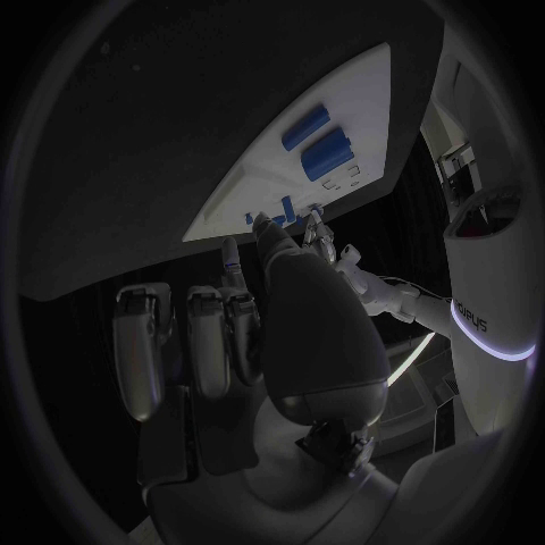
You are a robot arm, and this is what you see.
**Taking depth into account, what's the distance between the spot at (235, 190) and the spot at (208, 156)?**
0.05 metres

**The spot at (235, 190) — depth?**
0.17 metres

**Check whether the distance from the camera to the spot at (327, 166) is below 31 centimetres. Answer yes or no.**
yes

